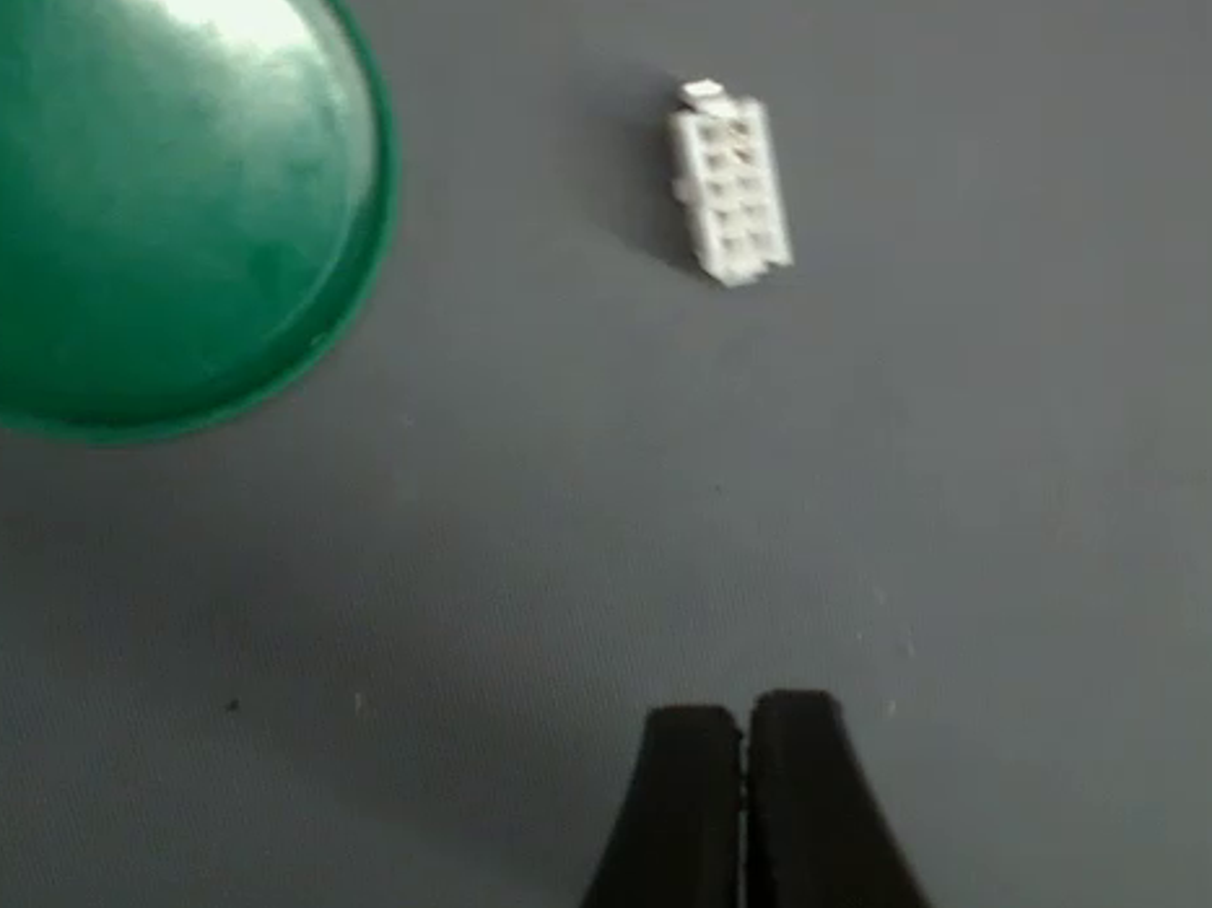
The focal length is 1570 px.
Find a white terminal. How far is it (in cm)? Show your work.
Pixel: (727, 190)
Endpoints: (708, 81), (744, 280)
Size in the image = sqrt((744 - 708)^2 + (280 - 81)^2) = 202 px
Physical size ≈ 3.3 cm
Distance = focal length * physical size / size in the image = 1570 * 3.3 / 202 = 25.6 cm
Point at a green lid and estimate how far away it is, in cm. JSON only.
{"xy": [115, 154], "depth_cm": 24.1}
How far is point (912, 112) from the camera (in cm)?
26.1
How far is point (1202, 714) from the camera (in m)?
0.287
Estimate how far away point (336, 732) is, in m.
0.264
